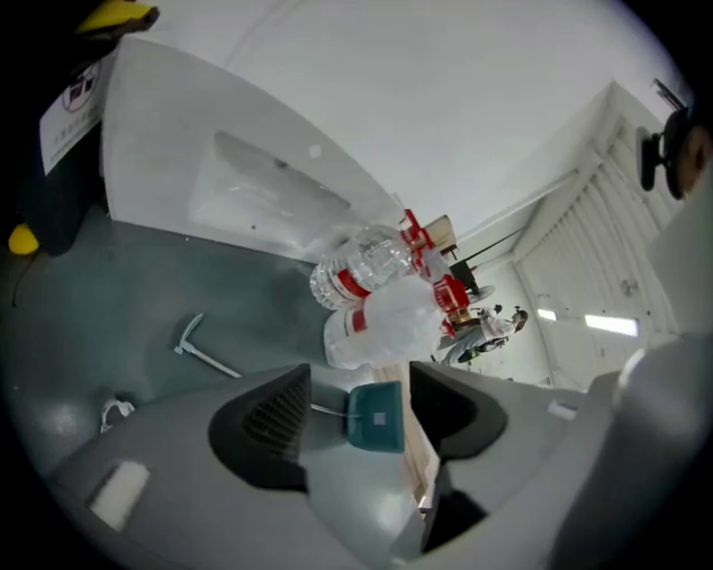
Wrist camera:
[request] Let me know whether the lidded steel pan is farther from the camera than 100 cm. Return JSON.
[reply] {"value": null}
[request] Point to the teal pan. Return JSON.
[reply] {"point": [377, 416]}
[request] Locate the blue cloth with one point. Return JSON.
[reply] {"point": null}
